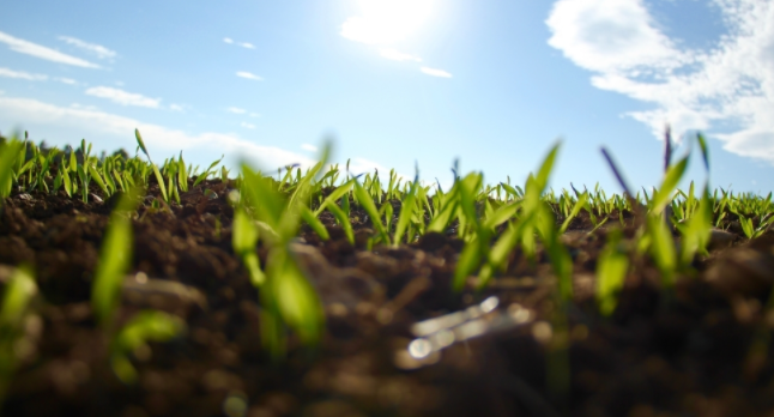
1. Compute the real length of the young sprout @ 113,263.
Around 4.5 cm long.
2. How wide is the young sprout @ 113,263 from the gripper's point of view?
Looks like 1.0 cm.
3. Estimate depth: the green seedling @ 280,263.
It's 20.6 cm away.
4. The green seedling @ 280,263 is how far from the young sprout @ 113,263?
Just about 5.6 cm.
